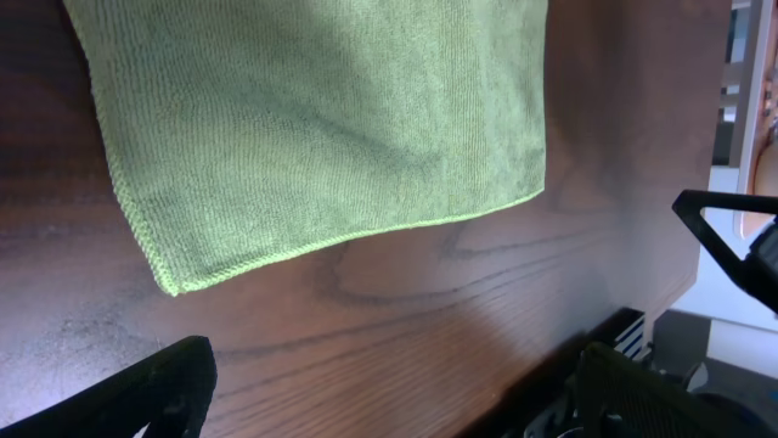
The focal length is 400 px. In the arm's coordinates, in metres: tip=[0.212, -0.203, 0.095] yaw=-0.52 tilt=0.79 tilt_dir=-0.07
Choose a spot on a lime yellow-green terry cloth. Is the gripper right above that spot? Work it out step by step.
Lime yellow-green terry cloth: at (320, 122)
Where the gripper would land: (229, 270)
Error right in the picture ≈ 0.046 m
Error up in the picture ≈ 0.066 m
Picture right, in the arm's axes = (cos(yaw), sin(yaw)) = (cos(-0.52), sin(-0.52)) = (0.868, -0.497)
Picture up, in the arm's axes = (-sin(yaw), cos(yaw)) = (0.497, 0.868)
Move = error right × picture right + error up × picture up = 0.046 × (0.868, -0.497) + 0.066 × (0.497, 0.868) = (0.073, 0.034) m
New position = tip + move = (0.212, -0.203) + (0.073, 0.034) = (0.285, -0.169) m
Length of the move = √(0.073² + 0.034²) = 0.081 m
Lined up (within 0.02 m)? 0.081 ≥ 0.02, so no
